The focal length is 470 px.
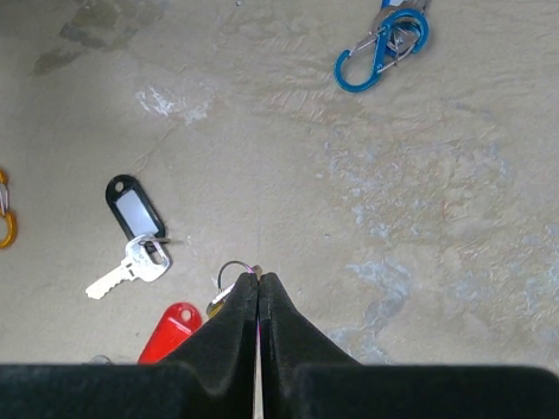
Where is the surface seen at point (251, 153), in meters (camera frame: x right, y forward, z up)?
(-0.016, 0.254, 0.030)

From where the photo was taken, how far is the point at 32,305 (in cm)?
26.4

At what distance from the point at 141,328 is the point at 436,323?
0.506ft

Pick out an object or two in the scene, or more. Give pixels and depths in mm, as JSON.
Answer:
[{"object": "silver key", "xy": [126, 268], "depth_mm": 254}, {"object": "black-and-white tag", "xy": [133, 207], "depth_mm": 259}, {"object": "blue clip", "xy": [383, 49], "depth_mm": 241}, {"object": "red tag", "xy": [169, 331], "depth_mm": 246}]

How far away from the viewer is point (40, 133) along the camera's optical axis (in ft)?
0.911

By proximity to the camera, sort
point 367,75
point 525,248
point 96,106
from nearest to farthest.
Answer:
point 525,248 < point 367,75 < point 96,106

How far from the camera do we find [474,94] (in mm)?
239

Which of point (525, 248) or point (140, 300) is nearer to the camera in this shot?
point (525, 248)

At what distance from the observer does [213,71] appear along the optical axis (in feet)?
0.866

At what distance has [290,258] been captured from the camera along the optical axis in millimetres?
243

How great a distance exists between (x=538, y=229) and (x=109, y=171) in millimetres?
227

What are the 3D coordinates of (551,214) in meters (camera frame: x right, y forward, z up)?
(0.129, 0.225, -0.002)

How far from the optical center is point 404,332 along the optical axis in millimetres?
229

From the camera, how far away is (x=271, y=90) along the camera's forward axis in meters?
0.257

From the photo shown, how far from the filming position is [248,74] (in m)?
0.260

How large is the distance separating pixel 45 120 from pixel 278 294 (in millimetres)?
226

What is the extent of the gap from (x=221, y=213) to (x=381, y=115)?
9.8 centimetres

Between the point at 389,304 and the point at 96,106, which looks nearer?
the point at 389,304
